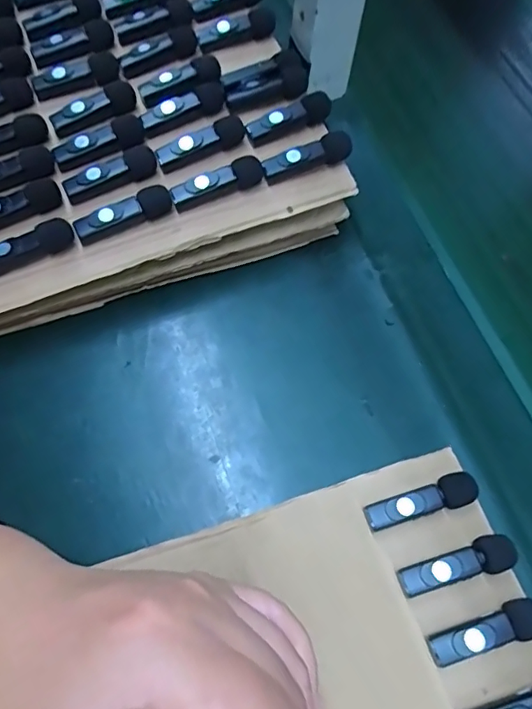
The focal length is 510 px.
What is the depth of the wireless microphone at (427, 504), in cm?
30.6
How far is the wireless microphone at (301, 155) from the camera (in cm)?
35.6
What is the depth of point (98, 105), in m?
0.365
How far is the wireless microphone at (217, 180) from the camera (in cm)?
34.6
